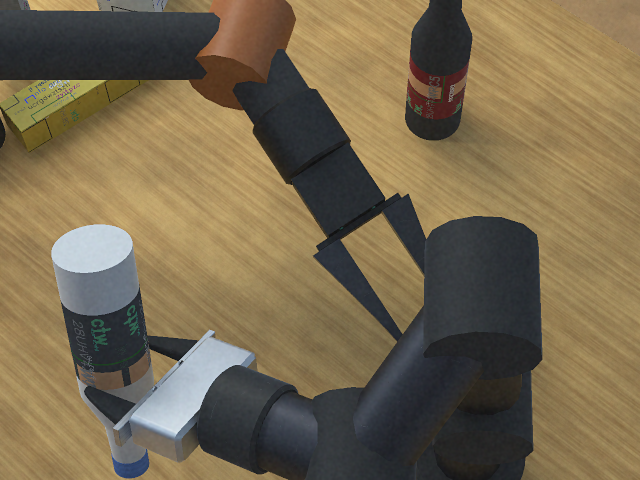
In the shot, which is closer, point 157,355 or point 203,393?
point 203,393

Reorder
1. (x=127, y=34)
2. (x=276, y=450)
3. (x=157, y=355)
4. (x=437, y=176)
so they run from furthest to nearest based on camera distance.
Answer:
(x=437, y=176) → (x=157, y=355) → (x=127, y=34) → (x=276, y=450)

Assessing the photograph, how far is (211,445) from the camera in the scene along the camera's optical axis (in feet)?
2.999

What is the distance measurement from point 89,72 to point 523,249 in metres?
0.442

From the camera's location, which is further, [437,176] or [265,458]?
[437,176]

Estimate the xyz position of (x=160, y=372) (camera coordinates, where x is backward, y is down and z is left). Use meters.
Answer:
(-1.201, 0.128, 0.154)

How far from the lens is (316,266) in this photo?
1255 millimetres

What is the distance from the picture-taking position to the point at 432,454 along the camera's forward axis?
1120 mm

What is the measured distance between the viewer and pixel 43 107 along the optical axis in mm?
1305

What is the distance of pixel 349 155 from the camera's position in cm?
109.8

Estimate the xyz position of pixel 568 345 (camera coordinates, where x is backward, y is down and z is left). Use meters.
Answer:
(-1.208, 0.103, -0.242)

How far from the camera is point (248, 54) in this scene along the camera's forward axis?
3.566ft

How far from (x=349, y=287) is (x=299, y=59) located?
14.87 inches

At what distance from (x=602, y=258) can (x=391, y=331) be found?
0.927 feet

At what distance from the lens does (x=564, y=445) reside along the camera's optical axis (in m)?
1.159

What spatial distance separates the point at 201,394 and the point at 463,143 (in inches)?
20.03

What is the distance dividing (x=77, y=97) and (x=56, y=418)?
0.346m

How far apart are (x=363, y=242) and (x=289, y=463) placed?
41.8cm

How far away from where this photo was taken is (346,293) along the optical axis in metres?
1.239

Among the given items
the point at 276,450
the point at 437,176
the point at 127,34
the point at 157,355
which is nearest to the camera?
the point at 276,450

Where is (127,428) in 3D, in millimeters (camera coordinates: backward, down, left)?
(-926, 141, 144)

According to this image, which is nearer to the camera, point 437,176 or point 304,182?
point 304,182

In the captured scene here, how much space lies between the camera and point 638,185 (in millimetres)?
1296
